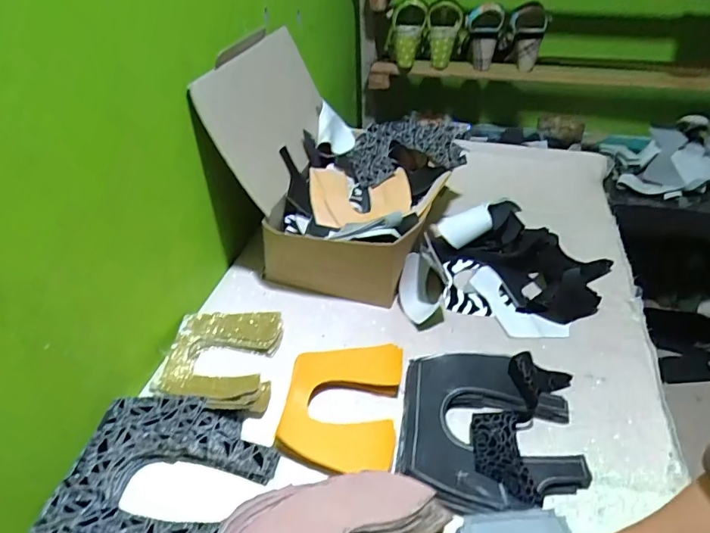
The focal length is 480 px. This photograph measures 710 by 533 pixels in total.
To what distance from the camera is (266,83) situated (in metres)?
0.728

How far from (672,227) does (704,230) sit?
0.070 metres

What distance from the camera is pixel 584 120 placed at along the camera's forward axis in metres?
1.352

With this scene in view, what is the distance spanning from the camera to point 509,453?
49.1cm

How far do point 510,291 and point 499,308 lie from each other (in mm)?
41

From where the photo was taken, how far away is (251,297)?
719 millimetres

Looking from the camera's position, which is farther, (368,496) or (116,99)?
(116,99)

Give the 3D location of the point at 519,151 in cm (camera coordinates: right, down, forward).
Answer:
(35.1, -24.5, 103.3)

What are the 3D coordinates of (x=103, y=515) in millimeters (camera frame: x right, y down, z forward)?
(-231, 228, 443)

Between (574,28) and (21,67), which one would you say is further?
(574,28)

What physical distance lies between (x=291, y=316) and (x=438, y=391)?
0.237 meters

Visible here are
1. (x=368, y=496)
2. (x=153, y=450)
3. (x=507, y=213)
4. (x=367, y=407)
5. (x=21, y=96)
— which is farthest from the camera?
(x=507, y=213)

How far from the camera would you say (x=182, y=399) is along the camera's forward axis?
21.30 inches

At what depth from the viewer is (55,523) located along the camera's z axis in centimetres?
43.5

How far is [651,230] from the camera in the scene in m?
1.081

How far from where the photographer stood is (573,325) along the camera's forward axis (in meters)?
0.648

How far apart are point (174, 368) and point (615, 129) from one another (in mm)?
1392

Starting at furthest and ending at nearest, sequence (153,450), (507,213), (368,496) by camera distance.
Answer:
(507,213), (153,450), (368,496)

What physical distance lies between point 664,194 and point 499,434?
33.94 inches

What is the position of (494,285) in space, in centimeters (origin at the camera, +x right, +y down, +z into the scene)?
(20.2, 2.8, 69.9)

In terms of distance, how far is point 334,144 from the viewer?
0.843 metres

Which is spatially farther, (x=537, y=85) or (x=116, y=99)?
(x=537, y=85)

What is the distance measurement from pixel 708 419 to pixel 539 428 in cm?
117.2
